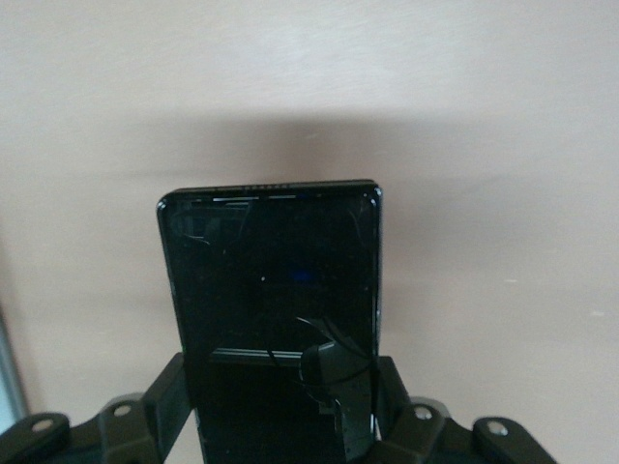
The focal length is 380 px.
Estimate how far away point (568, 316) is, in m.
0.212
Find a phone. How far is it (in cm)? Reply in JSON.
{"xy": [274, 265], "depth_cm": 12.0}
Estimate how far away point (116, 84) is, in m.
0.183
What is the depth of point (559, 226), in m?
0.195
